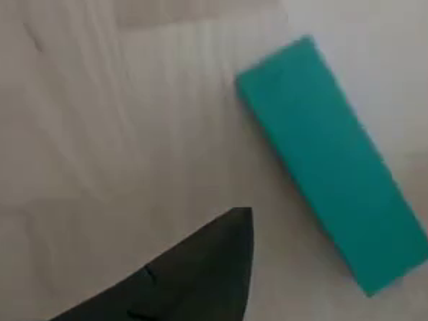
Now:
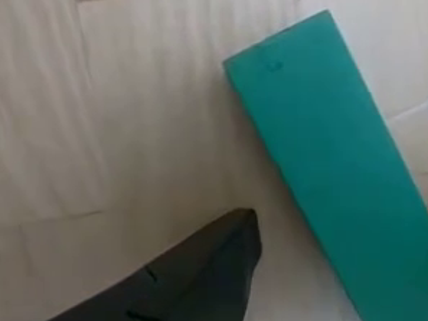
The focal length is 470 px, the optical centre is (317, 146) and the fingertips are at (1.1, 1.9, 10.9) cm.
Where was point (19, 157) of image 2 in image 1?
[74, 148]
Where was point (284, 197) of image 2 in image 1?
[284, 179]
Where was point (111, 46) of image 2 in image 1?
[146, 64]
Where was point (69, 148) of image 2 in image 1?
[113, 142]
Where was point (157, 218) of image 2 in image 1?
[182, 196]
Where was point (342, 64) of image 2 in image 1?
[325, 77]
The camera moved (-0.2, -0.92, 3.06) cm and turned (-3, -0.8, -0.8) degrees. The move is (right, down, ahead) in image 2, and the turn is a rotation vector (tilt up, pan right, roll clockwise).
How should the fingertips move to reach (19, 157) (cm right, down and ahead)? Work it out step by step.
Match in image 1: (74, 148)
Lens distortion: small
Corrected for the turn = (74, 148) rotated by (3, 0.8, 0.8) degrees = (82, 120)
Disparity in x = 82 − 19 = 63 px
Pixels from centre = 82 − 317 = -235 px
Depth = (focal length × move right − pixels from centre × move ahead) ÷ disparity = (470 × (-0.2) − (-235) × 3.06) ÷ 63 = (-94 − (-719.1)) ÷ 63 = 625.1 ÷ 63 = 9.9 cm
Right of the camera = (x − centre x) × depth ÷ focal length = (19 − 317) × 9.9 ÷ 470 = -6.3 cm
Down from the camera = (y − centre y) × depth ÷ focal length = (157 − 146) × 9.9 ÷ 470 = 0.2 cm
From the fingertips = (right, down, depth) − fingertips = (-6.3, 0.2, 9.9) − (1.1, 1.9, 10.9) = (-7.4, -1.7, -1.0) cm
Between the fingers? no
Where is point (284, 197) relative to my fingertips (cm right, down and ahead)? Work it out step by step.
Match in image 1: (284, 179)
Lens distortion: small
Corrected for the turn = (284, 179) rotated by (3, 0.8, 0.8) degrees = (290, 154)
Disparity in y = 154 − 197 = -43 px
Pixels from centre = 154 − 146 = 8 px
Depth = (focal length × move down − pixels from centre × move ahead) ÷ disparity = (470 × (-0.92) − 8 × 3.06) ÷ (-43) = (-432.4 − 24.48) ÷ (-43) = -456.88 ÷ (-43) = 10.6 cm
Right of the camera = (x − centre x) × depth ÷ focal length = (284 − 317) × 10.6 ÷ 470 = -0.7 cm
Down from the camera = (y − centre y) × depth ÷ focal length = (197 − 146) × 10.6 ÷ 470 = 1.2 cm
From the fingertips = (right, down, depth) − fingertips = (-0.7, 1.2, 10.6) − (1.1, 1.9, 10.9) = (-1.8, -0.7, -0.3) cm
Between the fingers? yes
